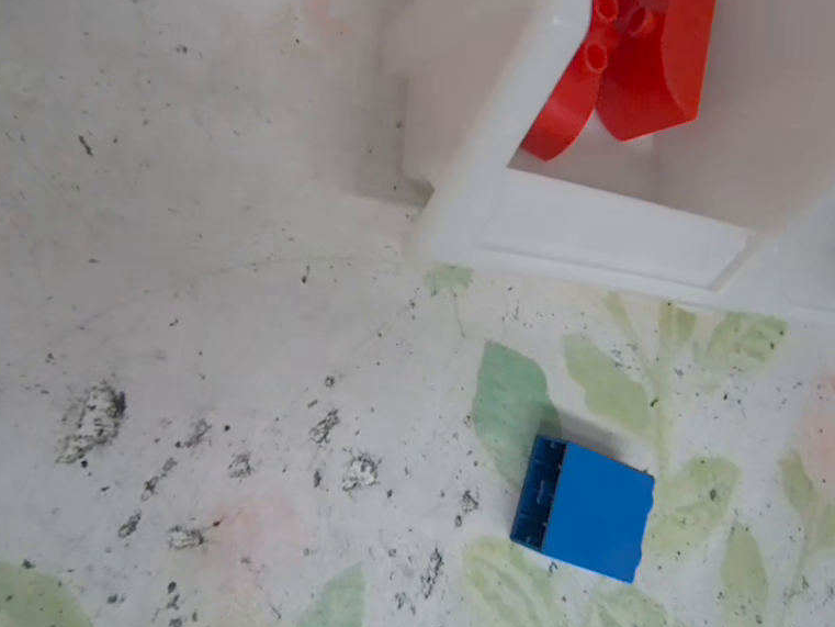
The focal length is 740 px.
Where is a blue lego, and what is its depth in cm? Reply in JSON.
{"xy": [580, 517], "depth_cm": 21.4}
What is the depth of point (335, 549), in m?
0.192
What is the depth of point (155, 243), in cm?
17.5
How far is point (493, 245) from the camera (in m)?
0.183
